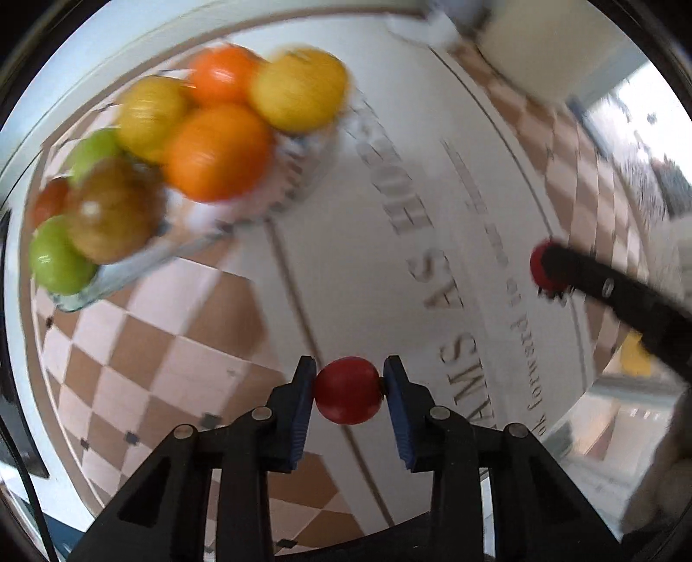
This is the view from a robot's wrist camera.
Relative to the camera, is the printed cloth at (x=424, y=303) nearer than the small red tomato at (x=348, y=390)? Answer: no
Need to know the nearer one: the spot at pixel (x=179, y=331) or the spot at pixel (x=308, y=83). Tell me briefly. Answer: I'd say the spot at pixel (x=308, y=83).
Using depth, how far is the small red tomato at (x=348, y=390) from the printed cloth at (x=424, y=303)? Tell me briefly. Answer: Estimated: 3.6 in.
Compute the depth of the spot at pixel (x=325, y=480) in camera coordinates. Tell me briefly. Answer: 6.0 in from the camera.
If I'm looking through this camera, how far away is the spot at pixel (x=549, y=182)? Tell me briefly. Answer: It's roughly 8.1 in from the lens.
